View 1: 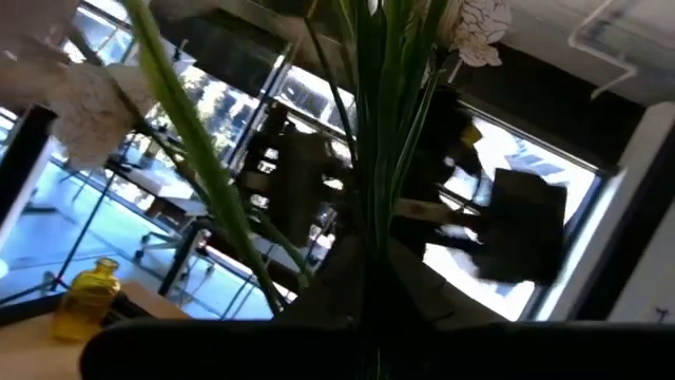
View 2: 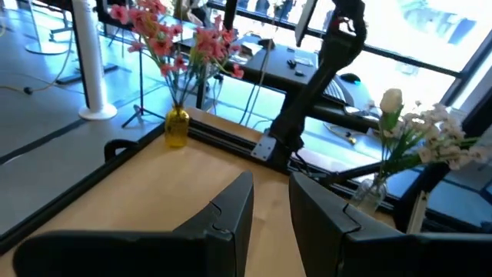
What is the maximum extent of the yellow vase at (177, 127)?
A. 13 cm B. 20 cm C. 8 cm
A
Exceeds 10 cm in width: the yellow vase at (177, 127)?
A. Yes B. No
B
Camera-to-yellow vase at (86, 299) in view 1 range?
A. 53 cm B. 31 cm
A
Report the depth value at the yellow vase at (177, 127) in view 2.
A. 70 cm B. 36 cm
A
